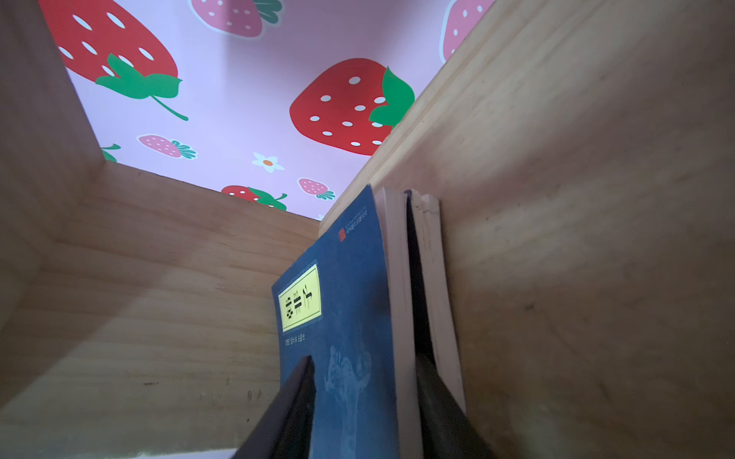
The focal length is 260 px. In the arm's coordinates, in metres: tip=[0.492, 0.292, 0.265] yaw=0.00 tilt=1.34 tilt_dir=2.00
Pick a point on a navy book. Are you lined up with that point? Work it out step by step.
Navy book: pixel (342, 279)
Going straight down, the gripper lands at: (366, 372)
Gap right in the picture ≈ -0.013 m
Gap up in the picture ≈ 0.039 m
Picture right, in the arm's axes = (cos(yaw), sin(yaw)) = (cos(0.00), sin(0.00)) = (1.000, 0.000)
Picture up, in the arm's axes = (-sin(yaw), cos(yaw)) = (0.000, 1.000)
Move = gap right × picture right + gap up × picture up = -0.013 × (1.000, 0.000) + 0.039 × (0.000, 1.000) = (-0.013, 0.039) m
Target = tip + move = (0.492, 0.292) + (-0.013, 0.039) = (0.479, 0.331) m
Length of the move = √((-0.013)² + 0.039²) = 0.041 m
Lined up (within 0.02 m)? 0.041 ≥ 0.02, so no
